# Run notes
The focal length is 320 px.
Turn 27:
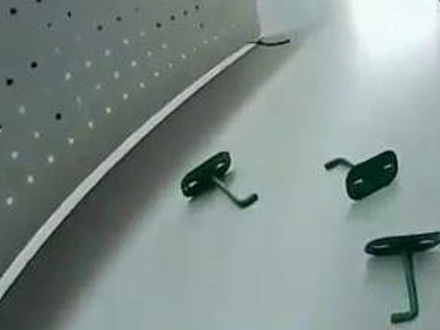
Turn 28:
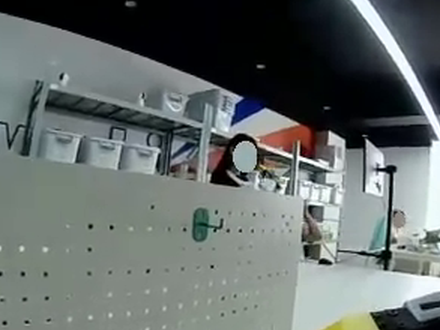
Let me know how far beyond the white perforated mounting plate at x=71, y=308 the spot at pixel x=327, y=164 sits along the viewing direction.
176.3 in

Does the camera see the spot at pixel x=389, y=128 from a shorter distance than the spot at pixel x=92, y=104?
no

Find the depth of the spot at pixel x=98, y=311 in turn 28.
12.3 in

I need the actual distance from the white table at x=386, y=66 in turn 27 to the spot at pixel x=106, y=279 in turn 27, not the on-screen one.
14.7 in

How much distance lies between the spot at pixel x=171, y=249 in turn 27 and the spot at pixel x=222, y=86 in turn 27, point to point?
9.9 in

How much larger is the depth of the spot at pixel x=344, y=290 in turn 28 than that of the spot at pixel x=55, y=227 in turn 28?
38.5 in

